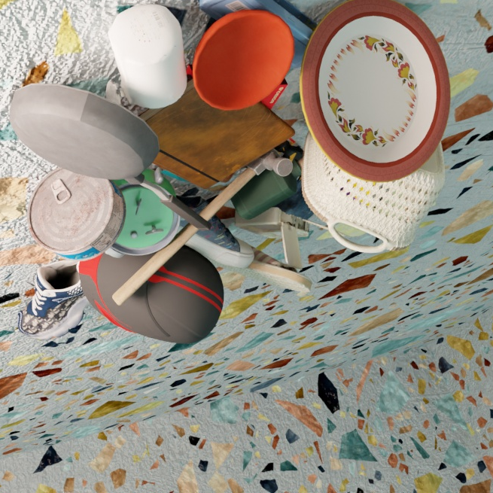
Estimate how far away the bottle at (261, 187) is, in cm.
109.4
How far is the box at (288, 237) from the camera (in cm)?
128.1
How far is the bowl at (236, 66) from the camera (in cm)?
76.9
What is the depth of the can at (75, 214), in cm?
95.2
